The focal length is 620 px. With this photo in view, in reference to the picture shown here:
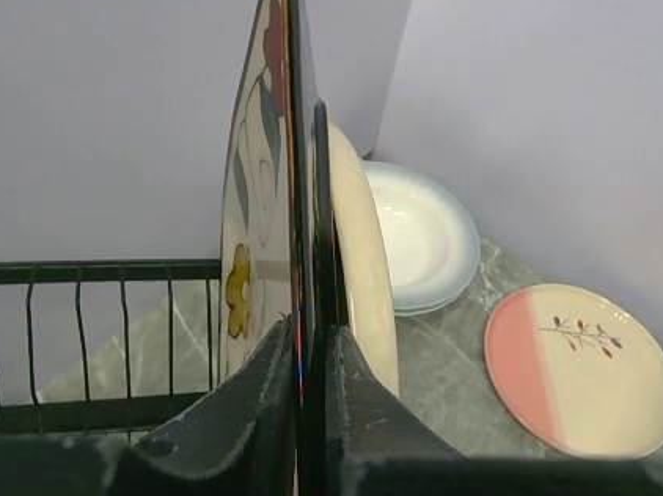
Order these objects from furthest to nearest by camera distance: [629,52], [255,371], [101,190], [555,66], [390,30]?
[390,30]
[555,66]
[629,52]
[101,190]
[255,371]

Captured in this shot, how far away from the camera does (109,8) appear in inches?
15.61

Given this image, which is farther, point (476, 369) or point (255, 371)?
point (476, 369)

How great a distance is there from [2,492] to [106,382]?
1.866 feet

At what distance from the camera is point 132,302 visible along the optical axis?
1.967ft

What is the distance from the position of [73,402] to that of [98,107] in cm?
23.3

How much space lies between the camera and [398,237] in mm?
698

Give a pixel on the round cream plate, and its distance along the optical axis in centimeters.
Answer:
(368,261), 15.5 centimeters

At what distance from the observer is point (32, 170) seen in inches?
16.59

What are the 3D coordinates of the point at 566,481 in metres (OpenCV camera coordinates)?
(0.013, 0.013, 0.034)

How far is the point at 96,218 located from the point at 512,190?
1.543 ft

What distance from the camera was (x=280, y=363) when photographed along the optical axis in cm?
11.2

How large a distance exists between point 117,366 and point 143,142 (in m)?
0.215

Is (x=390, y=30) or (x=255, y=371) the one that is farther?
(x=390, y=30)

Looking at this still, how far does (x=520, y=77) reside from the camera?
25.58 inches

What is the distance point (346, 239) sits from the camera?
15.7cm

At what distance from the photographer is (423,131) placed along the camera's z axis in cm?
77.2

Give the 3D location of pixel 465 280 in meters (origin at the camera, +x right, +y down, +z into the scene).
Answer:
(0.141, 0.034, 0.642)
